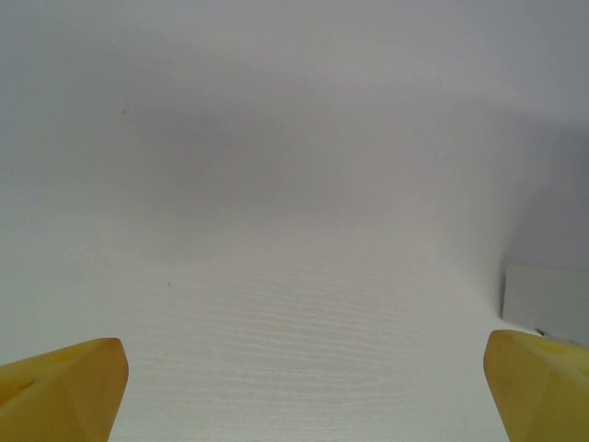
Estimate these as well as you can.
measured depth of the spot at x=548, y=351 = 7.7 centimeters
greater camera distance (the spot at x=479, y=288, the spot at x=178, y=409) = the spot at x=479, y=288
measured depth of the spot at x=325, y=405 = 21.6 centimeters
distance the spot at x=178, y=409 to the spot at x=383, y=340 = 13.0 centimeters
the spot at x=211, y=214 depth from viewpoint = 21.6 centimeters
the spot at x=383, y=340 z distance from camera = 23.3 centimeters
